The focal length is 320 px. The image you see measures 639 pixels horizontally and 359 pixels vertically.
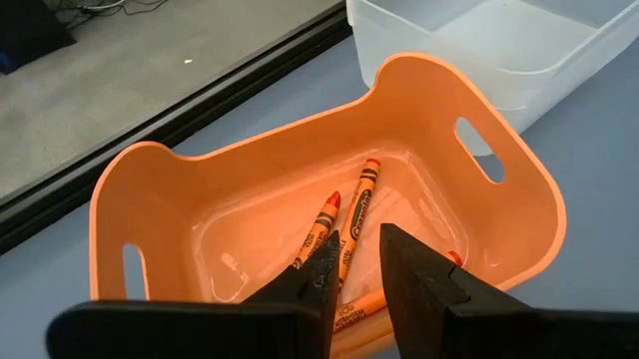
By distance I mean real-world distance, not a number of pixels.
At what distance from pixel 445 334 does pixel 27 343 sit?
202 millimetres

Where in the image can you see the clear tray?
[499,50]

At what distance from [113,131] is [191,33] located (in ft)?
2.58

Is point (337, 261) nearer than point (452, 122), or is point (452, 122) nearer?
point (337, 261)

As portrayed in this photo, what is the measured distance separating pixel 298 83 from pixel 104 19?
255.6 centimetres

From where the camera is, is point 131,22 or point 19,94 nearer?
point 19,94

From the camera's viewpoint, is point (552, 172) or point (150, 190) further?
point (552, 172)

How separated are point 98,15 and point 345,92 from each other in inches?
105.07

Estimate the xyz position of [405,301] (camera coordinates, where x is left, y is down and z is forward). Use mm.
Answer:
(-20, 29, 78)

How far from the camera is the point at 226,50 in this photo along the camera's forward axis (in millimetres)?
1759

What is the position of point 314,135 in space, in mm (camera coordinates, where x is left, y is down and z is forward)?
(4, -25, 169)

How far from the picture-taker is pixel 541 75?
130mm

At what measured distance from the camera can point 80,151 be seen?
4.730ft

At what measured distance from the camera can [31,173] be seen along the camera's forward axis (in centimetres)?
140.8

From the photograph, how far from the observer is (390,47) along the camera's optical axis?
18.3 centimetres

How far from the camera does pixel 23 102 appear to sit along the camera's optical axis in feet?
5.58

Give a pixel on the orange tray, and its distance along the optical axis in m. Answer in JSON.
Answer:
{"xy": [329, 189], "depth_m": 0.183}

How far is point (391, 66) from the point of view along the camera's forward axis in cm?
15.3

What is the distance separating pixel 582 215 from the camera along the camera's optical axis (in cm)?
16.1
